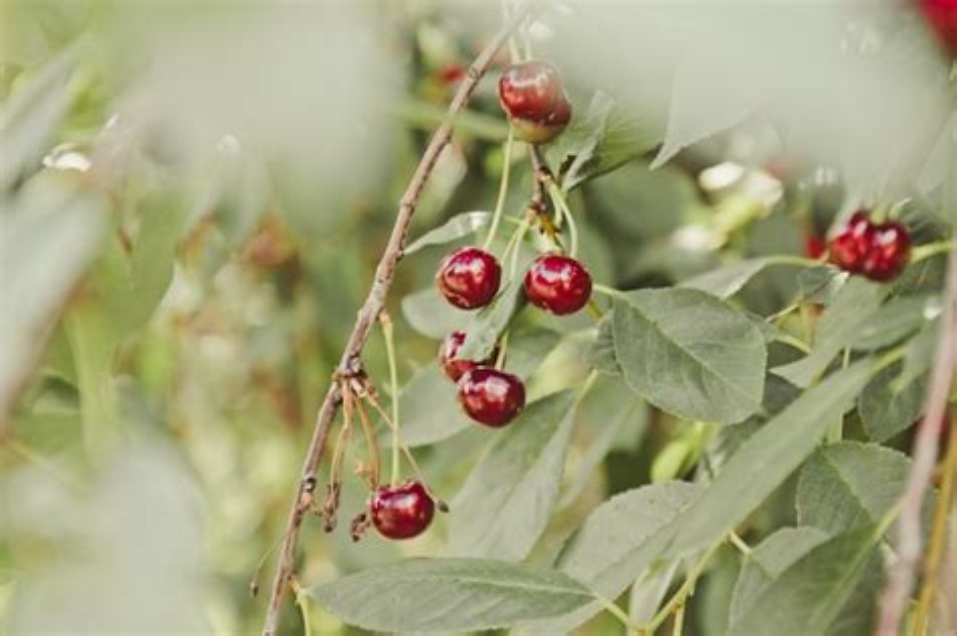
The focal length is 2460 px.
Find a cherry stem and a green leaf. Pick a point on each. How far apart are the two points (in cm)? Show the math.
Cherry stem: at (392, 390), depth ≈ 79.5 cm
Green leaf: at (766, 461), depth ≈ 62.0 cm
Gap in the image plane ≈ 10.1 cm
Depth gap = 79.5 − 62.0 = 17.5 cm
Distance = √(gap in the image plane² + depth gap²) = √(10.1² + 17.5²) = 20.2 cm
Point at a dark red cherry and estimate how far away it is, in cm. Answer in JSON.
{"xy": [491, 396], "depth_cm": 75.5}
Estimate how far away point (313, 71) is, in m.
0.49
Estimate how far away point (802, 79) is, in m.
0.54
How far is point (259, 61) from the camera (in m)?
0.49
